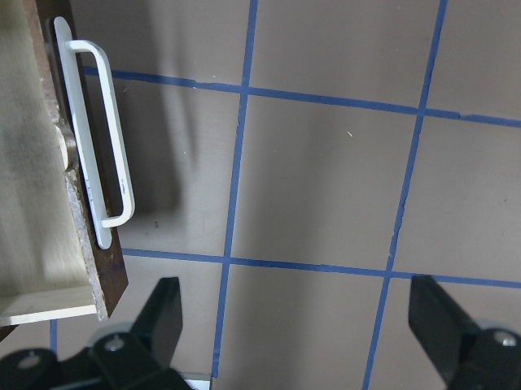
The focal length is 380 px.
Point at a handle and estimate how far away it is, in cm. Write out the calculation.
Position in the image: (67, 46)
Edges: (80, 40), (115, 226)
Apparent span = √((115 − 80)² + (226 − 40)²) = 189 px
Physical span ≈ 16.6 cm
Distance from the camera = focal length × physical span / apparent span = 380 × 16.6 / 189 = 33.4 cm
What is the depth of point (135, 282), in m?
0.538
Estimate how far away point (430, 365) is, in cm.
60.2
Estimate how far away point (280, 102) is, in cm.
49.6
